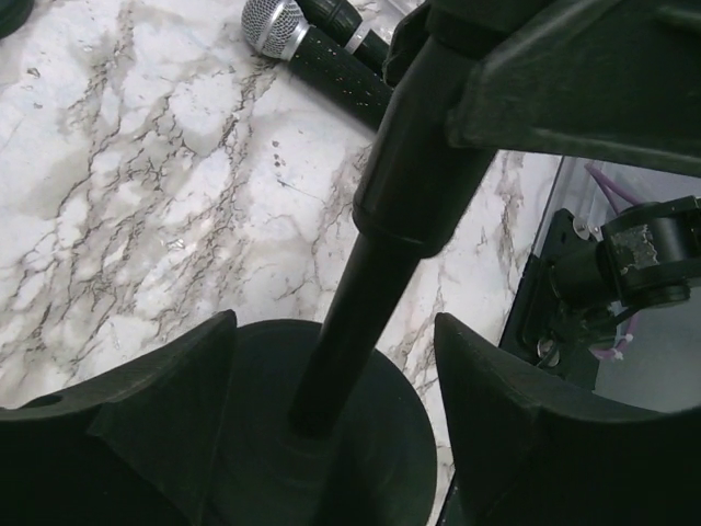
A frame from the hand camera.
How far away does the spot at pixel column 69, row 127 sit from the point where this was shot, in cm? 28 centimeters.
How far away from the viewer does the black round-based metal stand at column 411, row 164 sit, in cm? 9 centimeters.
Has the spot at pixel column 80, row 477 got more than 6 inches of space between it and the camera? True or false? False.
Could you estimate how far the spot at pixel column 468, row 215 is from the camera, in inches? 17 inches.
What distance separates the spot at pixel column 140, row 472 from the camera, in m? 0.08 meters.
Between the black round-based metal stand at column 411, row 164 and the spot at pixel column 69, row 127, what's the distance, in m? 0.29 meters.
